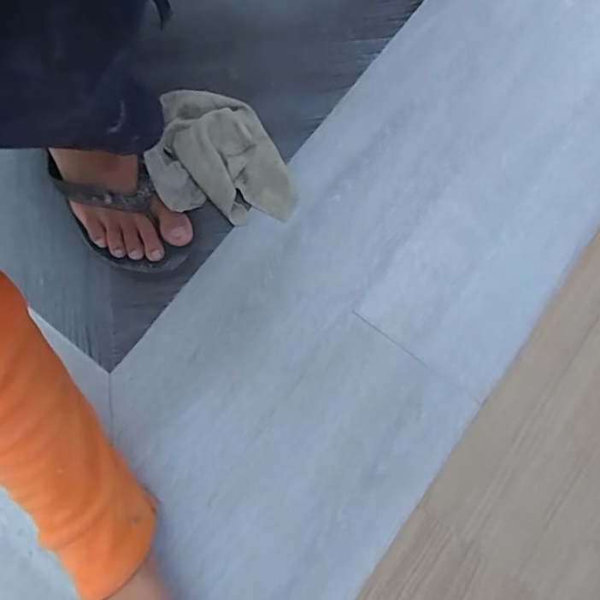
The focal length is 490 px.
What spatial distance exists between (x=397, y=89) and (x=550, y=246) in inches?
9.49

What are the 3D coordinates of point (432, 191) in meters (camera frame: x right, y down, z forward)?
(0.141, -0.116, 0.529)

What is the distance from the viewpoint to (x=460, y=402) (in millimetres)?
472

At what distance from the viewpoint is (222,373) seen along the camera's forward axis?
484 millimetres

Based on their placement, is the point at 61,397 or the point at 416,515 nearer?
the point at 61,397

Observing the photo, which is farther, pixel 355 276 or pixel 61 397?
pixel 355 276

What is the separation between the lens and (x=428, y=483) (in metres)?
0.455

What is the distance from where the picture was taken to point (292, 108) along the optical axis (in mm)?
559

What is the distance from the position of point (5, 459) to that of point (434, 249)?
417 millimetres

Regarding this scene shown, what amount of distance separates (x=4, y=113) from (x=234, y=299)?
0.346 metres

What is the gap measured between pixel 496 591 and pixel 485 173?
0.402 m

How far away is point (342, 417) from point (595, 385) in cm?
24.5

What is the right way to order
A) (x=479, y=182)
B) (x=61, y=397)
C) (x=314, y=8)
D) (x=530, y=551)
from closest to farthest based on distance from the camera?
(x=61, y=397) → (x=530, y=551) → (x=479, y=182) → (x=314, y=8)

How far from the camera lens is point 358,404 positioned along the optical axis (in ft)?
1.558

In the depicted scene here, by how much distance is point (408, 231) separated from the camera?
20.40 inches

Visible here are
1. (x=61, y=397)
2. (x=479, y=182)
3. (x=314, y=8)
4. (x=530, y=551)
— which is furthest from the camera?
(x=314, y=8)

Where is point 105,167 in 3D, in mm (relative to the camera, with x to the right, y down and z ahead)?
(-190, -129, 483)

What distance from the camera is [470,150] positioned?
0.538 meters

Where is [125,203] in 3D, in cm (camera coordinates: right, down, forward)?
(-17.0, -9.4, 48.2)

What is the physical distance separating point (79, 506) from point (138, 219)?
0.266m

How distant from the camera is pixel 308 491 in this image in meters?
0.455

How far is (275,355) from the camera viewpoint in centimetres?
48.6

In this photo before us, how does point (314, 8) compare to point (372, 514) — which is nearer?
point (372, 514)
